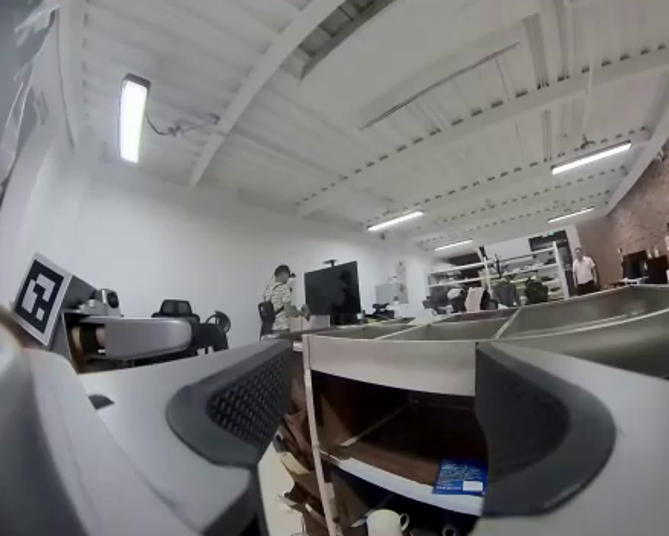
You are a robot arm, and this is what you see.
- sensor-to-point at (355, 234) distance: 5.1 m
- the point at (452, 289) vs the point at (185, 205) depth delta: 1.9 m
- the point at (494, 93) z-depth: 1.5 m
- the point at (564, 309) camera depth: 0.4 m
- the point at (494, 93) to the point at (452, 289) straight line: 4.3 m
